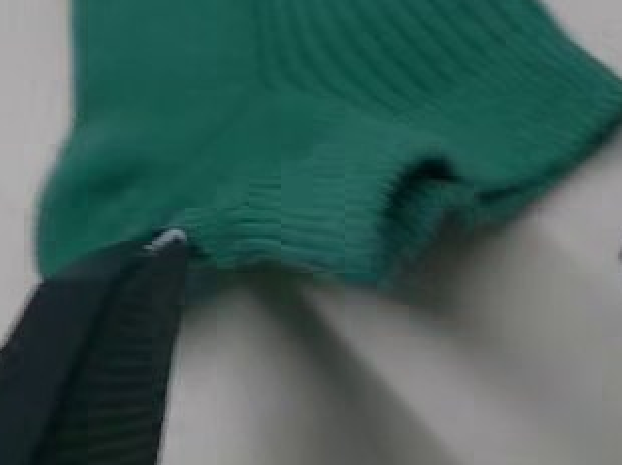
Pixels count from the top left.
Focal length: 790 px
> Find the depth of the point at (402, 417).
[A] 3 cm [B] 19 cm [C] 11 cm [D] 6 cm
[C]
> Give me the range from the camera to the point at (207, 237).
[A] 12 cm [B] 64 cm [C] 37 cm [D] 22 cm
[A]
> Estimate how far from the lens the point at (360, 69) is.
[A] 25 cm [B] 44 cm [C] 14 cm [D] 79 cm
[C]
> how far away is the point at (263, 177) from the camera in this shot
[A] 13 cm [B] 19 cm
[A]
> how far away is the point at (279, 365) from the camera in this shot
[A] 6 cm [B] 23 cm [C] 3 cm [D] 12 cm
[D]
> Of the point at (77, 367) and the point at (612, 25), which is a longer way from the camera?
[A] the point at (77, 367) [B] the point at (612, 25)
[B]
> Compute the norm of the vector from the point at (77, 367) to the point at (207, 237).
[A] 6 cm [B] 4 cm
[A]
